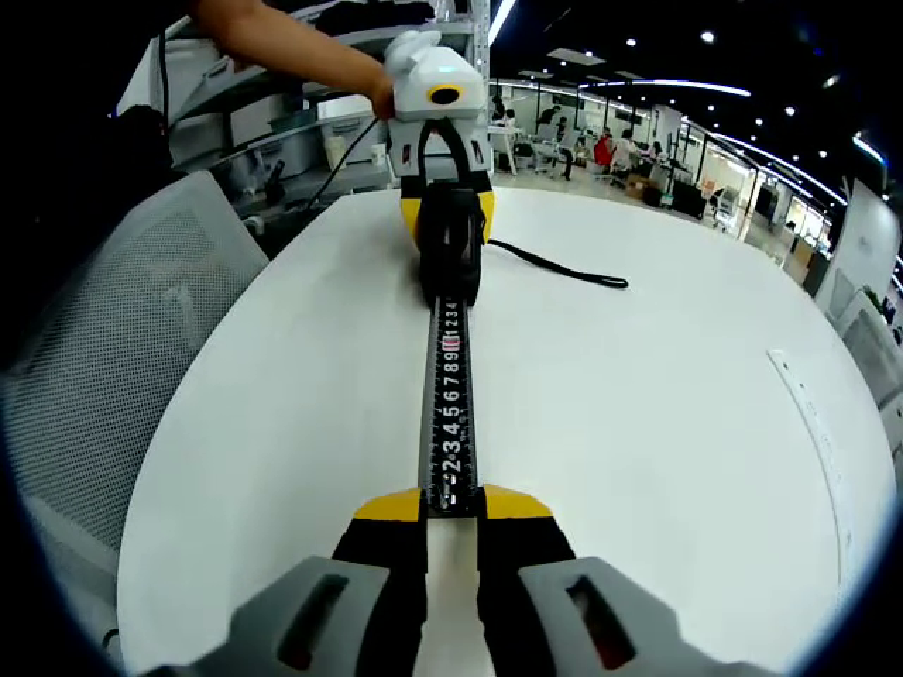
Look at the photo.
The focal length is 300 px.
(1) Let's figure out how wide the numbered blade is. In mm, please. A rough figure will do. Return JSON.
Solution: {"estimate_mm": 24}
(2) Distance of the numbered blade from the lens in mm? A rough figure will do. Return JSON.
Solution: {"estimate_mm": 137}
